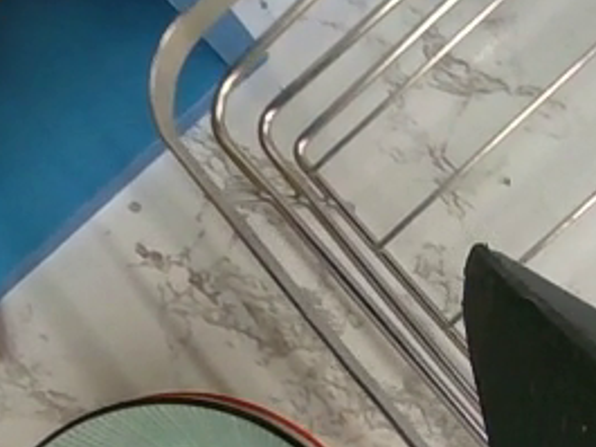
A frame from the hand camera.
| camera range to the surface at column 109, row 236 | 31.0 centimeters |
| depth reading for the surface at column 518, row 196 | 28.3 centimeters |
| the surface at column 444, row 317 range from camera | 28.2 centimeters |
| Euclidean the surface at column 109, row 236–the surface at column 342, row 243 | 8.4 centimeters |
